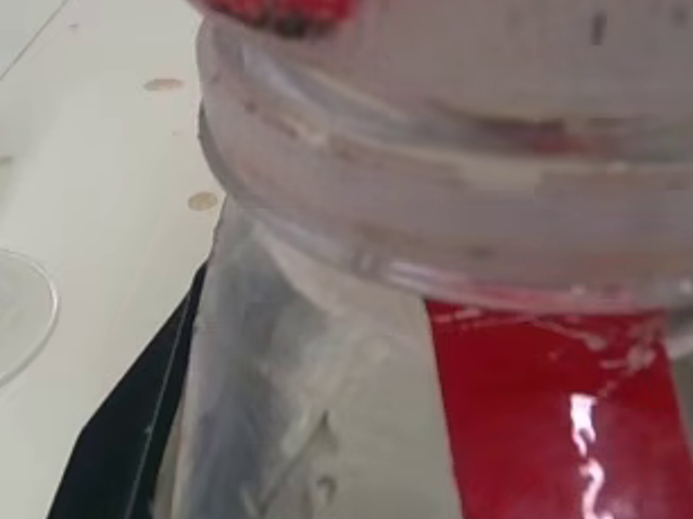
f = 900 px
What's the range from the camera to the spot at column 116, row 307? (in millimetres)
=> 283mm
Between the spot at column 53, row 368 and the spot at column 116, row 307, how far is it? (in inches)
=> 1.1in
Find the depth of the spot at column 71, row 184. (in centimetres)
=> 33.3cm
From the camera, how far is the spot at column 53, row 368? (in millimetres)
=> 264mm
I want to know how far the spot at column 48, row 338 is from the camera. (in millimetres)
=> 273mm
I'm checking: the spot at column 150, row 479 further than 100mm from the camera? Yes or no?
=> No
